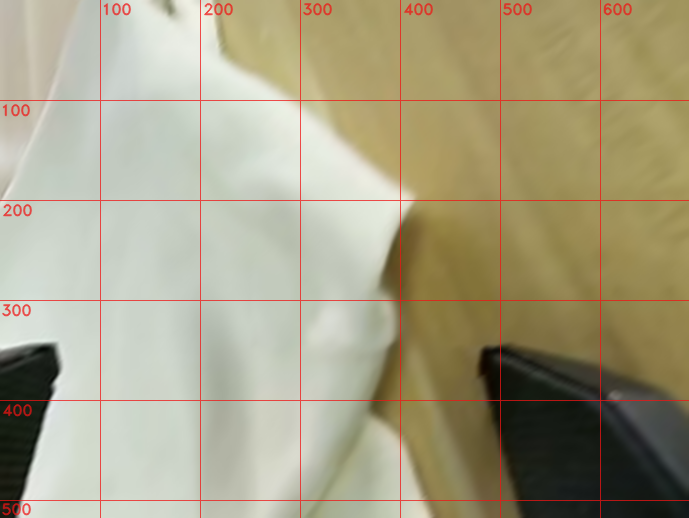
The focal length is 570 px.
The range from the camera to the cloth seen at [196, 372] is fifteen centimetres.
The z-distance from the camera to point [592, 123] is eleven centimetres.
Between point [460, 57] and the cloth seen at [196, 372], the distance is ten centimetres.
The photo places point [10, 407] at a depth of eight centimetres.
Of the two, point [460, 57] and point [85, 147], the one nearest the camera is point [460, 57].
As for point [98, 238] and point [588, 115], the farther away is point [98, 238].
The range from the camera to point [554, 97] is eleven centimetres.
